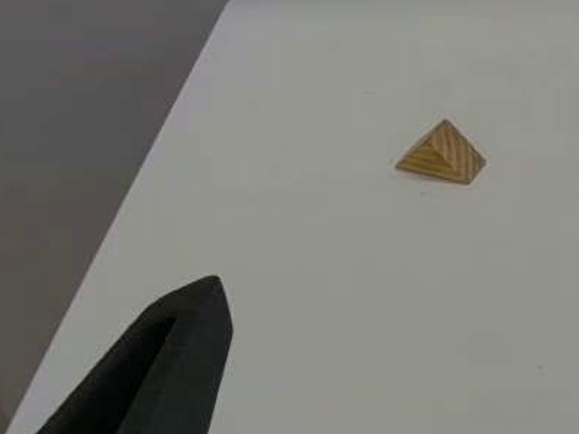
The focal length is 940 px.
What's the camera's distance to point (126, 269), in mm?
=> 521 millimetres.
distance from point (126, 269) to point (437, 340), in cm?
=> That's roughly 17.3 centimetres.
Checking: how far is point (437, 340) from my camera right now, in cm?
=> 43.8 centimetres from the camera.
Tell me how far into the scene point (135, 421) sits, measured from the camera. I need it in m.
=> Looks like 0.094 metres.
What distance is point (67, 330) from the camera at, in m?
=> About 0.490 metres from the camera.
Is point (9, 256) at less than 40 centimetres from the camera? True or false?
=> False
